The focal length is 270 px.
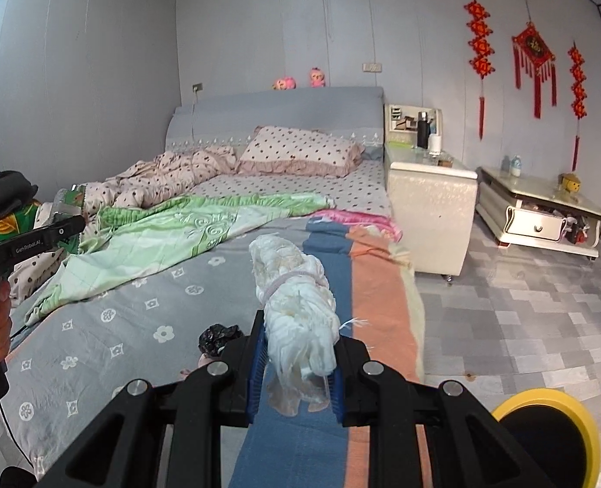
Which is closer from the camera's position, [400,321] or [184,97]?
[400,321]

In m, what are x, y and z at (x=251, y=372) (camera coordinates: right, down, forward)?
(-0.016, 0.042, 0.079)

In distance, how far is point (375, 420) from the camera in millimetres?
62

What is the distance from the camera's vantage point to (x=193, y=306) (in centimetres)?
52.9

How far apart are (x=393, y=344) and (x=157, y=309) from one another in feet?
1.599

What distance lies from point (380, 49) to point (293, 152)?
1.271m

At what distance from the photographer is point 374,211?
1012mm

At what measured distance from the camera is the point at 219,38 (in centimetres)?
196.9

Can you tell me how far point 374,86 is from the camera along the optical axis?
1.905m

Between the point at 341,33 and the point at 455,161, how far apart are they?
1511mm

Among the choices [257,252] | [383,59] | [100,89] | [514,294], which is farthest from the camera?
[383,59]

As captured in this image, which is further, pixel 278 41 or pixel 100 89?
pixel 278 41

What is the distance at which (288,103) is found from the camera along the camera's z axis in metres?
1.941

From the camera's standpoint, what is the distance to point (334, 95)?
186.8 centimetres

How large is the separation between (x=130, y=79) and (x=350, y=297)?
2.511m

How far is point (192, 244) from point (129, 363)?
43.6cm

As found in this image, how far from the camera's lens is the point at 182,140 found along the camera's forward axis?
218.4cm

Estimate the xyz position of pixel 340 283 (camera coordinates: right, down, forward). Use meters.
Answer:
(0.084, 0.080, 0.544)

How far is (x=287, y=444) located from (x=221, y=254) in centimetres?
54.9

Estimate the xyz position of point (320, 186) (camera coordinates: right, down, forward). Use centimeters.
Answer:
(10.4, -30.4, 139.6)

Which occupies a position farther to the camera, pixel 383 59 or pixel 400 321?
pixel 383 59

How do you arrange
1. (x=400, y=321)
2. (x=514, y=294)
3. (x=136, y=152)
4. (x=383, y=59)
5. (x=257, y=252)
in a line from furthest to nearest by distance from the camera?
1. (x=136, y=152)
2. (x=383, y=59)
3. (x=514, y=294)
4. (x=400, y=321)
5. (x=257, y=252)

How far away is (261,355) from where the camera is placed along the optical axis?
0.307 feet
